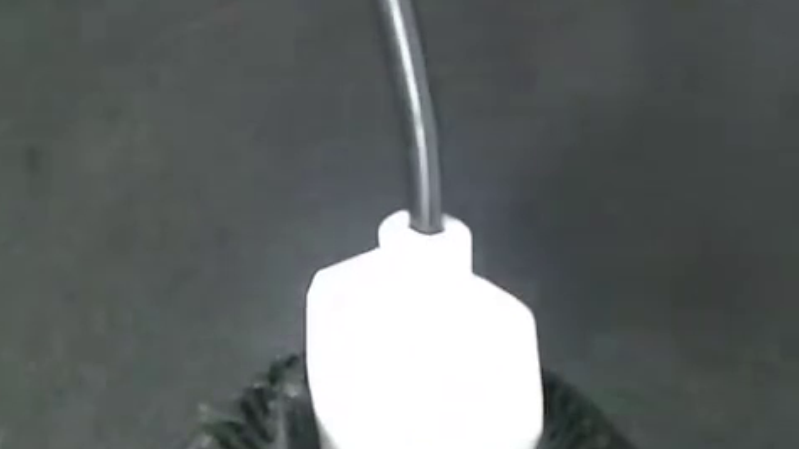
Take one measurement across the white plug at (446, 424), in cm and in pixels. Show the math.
Real span ≈ 3.2 cm
Edges: (323, 445), (540, 409)
Span in pixels = √((540 − 323)² + (445 − 409)²) = 220 px
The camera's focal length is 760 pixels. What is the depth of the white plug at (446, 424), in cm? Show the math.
Distance = focal length × real span / span in pixels = 760 × 3.2 / 220 = 11.1 cm
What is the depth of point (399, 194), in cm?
15.6
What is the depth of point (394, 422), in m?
0.105
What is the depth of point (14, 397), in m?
0.180
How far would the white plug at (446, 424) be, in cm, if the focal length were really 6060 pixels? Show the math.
Distance = focal length × real span / span in pixels = 6060 × 3.2 / 220 = 88.1 cm
